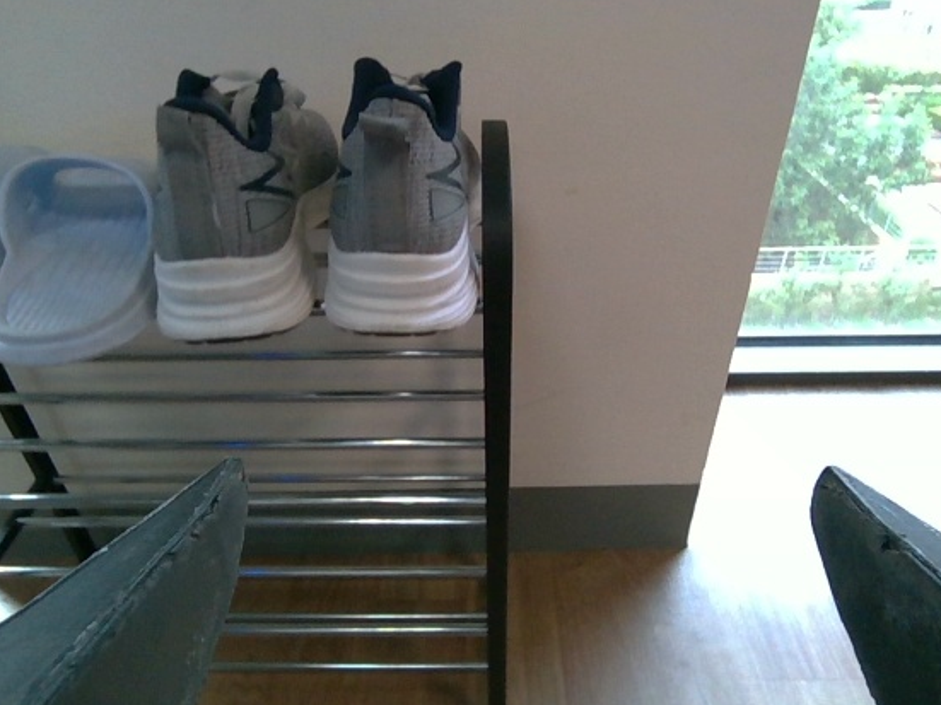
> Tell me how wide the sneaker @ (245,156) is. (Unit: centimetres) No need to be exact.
7 cm
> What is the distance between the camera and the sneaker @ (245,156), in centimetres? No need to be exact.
31 cm
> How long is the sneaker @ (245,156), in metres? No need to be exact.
0.12 m
